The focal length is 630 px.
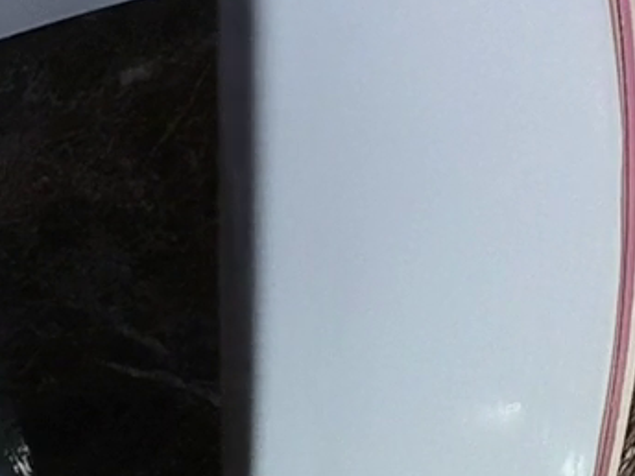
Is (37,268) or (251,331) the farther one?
(251,331)

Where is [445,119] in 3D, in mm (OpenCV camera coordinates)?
(42, -37, 198)

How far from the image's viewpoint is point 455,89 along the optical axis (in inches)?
7.75

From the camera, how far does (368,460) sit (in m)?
0.225

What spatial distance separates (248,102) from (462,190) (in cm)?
8.6

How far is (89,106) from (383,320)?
0.382 feet

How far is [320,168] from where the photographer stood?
0.177m

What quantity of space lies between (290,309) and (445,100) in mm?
81

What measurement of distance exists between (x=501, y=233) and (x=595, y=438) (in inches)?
7.22

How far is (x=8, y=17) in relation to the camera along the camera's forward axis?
0.120m

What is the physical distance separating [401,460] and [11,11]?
20.5cm

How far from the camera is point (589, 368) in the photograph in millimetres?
306

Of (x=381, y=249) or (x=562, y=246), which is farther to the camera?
(x=562, y=246)

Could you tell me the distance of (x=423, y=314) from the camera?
0.218 metres

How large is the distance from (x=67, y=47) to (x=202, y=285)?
7.4cm

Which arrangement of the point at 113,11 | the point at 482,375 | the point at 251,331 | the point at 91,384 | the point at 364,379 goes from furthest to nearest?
the point at 482,375
the point at 364,379
the point at 251,331
the point at 91,384
the point at 113,11

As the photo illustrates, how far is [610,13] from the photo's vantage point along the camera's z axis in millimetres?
239

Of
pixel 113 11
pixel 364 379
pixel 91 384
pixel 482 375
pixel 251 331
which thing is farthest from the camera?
pixel 482 375

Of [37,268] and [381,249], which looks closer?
[37,268]

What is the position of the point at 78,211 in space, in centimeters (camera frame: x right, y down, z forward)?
(-5.8, -0.6, 14.6)

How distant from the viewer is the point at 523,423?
283mm

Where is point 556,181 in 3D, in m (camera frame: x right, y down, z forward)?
(0.097, -0.021, 0.244)

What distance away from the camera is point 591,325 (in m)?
0.293
